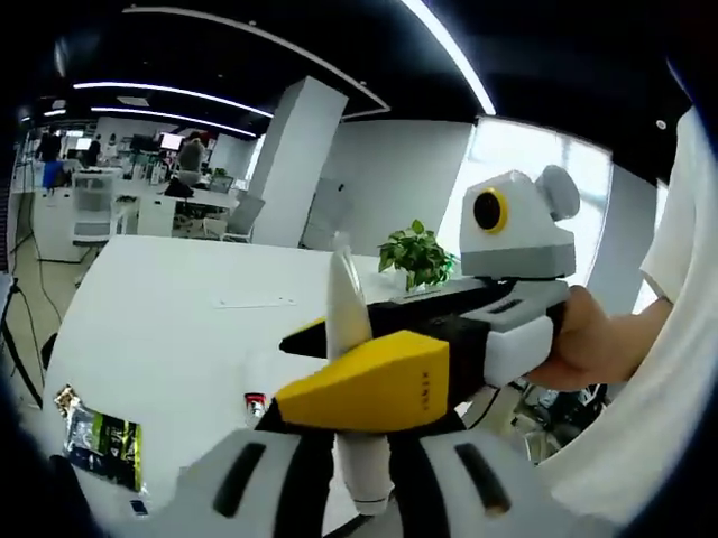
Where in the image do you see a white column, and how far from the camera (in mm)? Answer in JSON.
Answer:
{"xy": [294, 161], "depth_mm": 2661}

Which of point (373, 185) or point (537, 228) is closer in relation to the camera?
point (537, 228)

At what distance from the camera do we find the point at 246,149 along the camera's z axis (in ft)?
14.98

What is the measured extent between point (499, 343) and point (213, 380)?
0.45 m

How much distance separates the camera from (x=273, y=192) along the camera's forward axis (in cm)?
266.0

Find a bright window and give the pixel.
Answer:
(505, 148)

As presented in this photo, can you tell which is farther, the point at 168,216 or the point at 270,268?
the point at 168,216

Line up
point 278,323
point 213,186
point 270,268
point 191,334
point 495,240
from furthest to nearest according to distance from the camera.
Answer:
point 213,186 → point 270,268 → point 278,323 → point 191,334 → point 495,240

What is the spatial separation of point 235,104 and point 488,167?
444.0 centimetres

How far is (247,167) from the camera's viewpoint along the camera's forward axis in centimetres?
472.5

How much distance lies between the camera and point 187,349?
36.6 cm

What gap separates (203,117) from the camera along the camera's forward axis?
145.62 inches

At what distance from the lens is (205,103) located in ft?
10.82

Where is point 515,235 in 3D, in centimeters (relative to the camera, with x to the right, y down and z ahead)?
(8.3, -1.9, 10.9)

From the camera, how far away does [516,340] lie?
0.210 ft

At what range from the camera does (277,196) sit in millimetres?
2727

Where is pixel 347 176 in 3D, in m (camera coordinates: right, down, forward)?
(-0.242, -1.416, 3.398)

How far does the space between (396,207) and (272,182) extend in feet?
5.16

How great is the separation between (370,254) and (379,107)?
7.378ft
